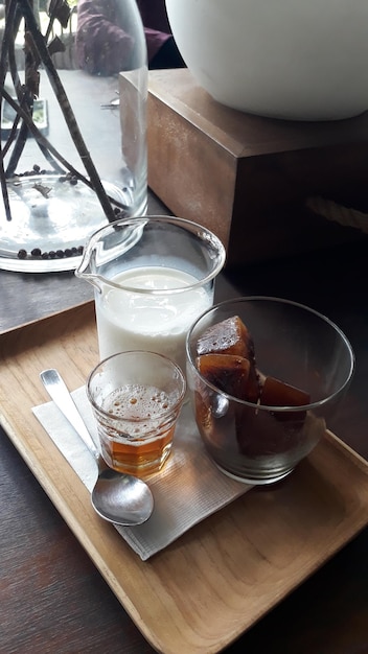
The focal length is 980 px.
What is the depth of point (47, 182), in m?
0.73
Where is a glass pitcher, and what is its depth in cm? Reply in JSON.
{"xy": [151, 282], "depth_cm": 59.4}
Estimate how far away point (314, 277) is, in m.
0.71
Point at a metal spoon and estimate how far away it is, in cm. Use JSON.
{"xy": [109, 483], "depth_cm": 52.3}
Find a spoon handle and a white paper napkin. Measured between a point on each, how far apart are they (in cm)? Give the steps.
Spoon handle: at (68, 407), depth ≈ 56.7 cm
White paper napkin: at (168, 485), depth ≈ 53.0 cm
Offset across the image ≈ 7.0 cm
Depth offset = 56.7 - 53.0 = 3.7 cm
Distance = √(offset across the image² + depth offset²) = √(7.0² + 3.7²) = 7.9 cm
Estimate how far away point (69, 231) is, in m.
0.71
